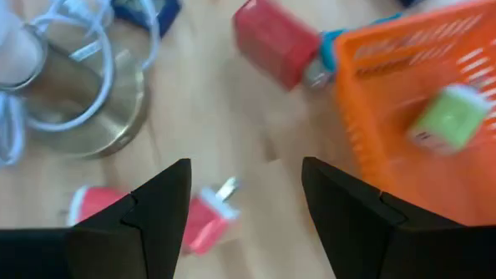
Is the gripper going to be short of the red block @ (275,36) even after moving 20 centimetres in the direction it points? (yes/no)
no
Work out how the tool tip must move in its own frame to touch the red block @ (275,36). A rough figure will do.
The fingertips will meet the red block @ (275,36) after a gripper-frame move of 2 centimetres right, 5 centimetres up and 9 centimetres forward.
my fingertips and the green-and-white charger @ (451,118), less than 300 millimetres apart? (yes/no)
yes
